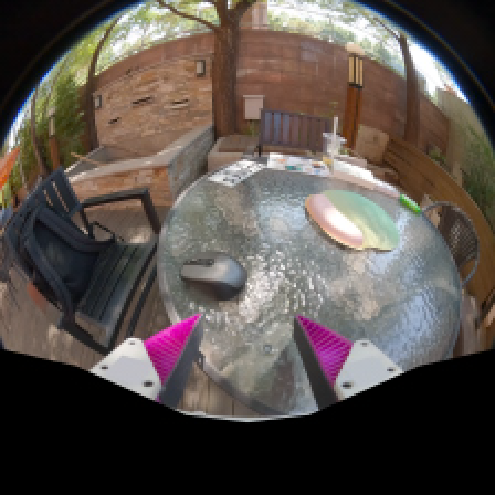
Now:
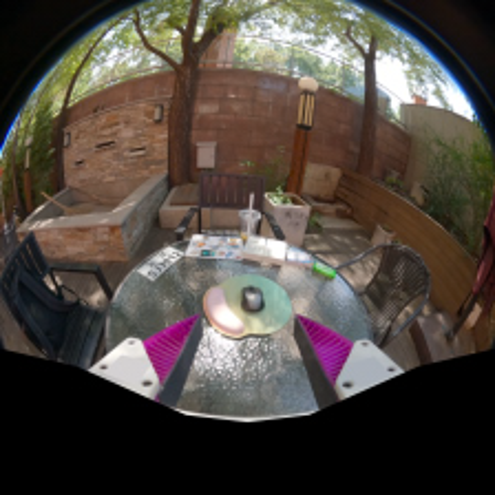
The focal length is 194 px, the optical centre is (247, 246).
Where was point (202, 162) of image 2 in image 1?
[249, 114]
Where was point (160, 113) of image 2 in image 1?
[202, 68]
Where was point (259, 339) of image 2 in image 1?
[379, 254]
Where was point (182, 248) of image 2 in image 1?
[261, 162]
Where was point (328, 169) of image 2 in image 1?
[376, 132]
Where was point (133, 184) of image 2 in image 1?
[175, 136]
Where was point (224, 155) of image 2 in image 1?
[272, 108]
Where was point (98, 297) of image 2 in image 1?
[137, 242]
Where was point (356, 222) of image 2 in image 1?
[403, 188]
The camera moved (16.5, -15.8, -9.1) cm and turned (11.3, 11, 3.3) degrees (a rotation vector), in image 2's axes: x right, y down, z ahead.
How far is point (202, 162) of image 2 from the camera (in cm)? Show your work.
Match in image 1: (249, 114)
Lens distortion: too large to triangulate
Depth ≈ 301.5 cm
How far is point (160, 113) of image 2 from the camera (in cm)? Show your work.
Match in image 1: (202, 68)
Lens distortion: too large to triangulate
Depth ≈ 224.9 cm
